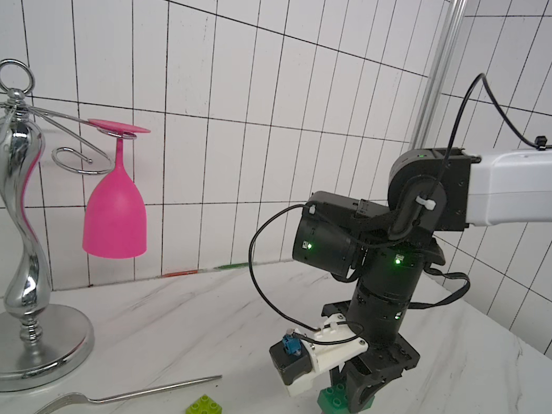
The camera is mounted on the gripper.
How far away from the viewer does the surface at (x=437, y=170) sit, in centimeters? 27.9 centimeters
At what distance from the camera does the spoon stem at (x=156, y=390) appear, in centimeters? 44.9 centimeters
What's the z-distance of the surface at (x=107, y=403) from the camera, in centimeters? 42.5 centimeters
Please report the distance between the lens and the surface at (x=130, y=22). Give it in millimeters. 585 millimeters
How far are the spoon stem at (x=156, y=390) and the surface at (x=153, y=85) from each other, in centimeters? 45.0 centimeters
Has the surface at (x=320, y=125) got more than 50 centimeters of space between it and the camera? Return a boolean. true
